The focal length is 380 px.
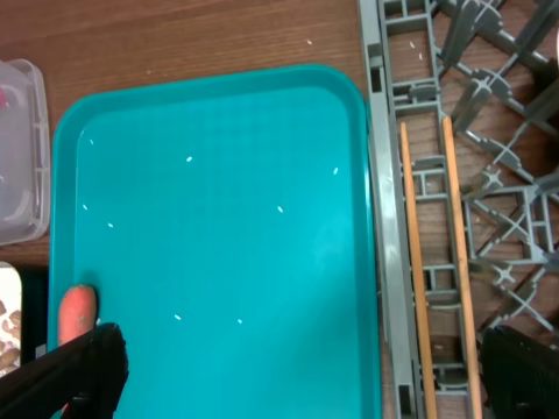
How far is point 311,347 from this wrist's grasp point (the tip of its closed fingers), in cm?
22.4

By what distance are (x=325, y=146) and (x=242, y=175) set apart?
3.00 inches

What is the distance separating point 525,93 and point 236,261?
265 millimetres

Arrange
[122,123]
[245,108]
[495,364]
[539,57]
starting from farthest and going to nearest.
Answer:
[122,123] → [245,108] → [539,57] → [495,364]

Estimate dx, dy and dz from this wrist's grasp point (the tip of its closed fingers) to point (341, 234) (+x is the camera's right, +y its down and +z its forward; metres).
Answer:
(0.045, -0.014, 0.210)

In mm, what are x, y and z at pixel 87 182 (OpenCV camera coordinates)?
(-185, -27, 379)

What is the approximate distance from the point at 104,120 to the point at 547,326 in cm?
41.4

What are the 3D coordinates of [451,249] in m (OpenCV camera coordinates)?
(0.132, 0.031, 0.281)

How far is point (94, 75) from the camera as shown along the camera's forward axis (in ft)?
1.284

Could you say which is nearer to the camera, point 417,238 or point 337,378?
point 417,238

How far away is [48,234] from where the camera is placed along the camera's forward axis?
391 millimetres

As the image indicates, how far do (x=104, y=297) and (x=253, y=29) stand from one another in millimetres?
284

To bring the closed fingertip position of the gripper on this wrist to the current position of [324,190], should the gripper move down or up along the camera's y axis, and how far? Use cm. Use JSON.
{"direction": "up", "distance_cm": 5.0}

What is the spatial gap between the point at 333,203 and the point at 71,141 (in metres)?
0.265

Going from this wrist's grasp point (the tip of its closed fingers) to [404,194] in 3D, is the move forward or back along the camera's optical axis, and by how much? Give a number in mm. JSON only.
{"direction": "forward", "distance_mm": 179}

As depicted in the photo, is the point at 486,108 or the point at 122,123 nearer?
the point at 486,108

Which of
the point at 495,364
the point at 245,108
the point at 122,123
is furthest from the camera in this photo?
the point at 122,123

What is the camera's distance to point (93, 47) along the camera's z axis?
1.295ft

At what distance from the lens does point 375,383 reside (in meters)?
0.285

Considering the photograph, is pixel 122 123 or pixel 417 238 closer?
pixel 417 238

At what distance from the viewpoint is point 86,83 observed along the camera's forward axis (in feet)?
1.290

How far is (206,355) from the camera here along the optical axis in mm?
329

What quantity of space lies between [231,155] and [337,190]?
0.100 meters

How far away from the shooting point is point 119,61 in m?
0.384

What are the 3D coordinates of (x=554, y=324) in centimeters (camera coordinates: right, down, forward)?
(19.7, 8.2, 25.5)

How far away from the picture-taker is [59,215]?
0.373m

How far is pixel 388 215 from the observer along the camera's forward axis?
201mm
